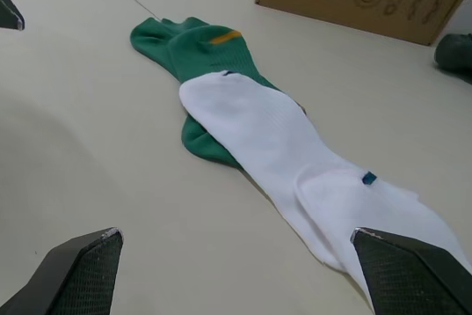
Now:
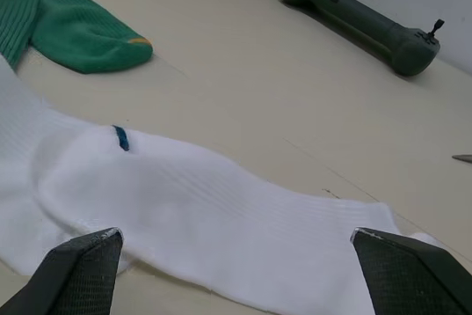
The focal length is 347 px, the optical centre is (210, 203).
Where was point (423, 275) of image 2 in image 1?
on the gripper
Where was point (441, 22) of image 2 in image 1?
out of view
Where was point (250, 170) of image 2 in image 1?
hidden
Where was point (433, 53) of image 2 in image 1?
out of view
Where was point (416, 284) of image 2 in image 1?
on the gripper
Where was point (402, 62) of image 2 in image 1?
out of view
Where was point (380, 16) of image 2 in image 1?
out of view
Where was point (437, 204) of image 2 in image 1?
out of view
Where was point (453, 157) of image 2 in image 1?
out of view
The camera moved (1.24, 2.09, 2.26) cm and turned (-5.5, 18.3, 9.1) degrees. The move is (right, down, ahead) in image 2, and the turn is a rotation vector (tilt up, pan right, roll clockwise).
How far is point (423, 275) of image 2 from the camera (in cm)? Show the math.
Match in image 1: it moves with the camera, so can't triangulate
Depth ~ 7.0 cm
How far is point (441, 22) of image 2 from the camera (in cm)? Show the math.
Match in image 1: out of view, so can't triangulate
Depth ~ 40.1 cm
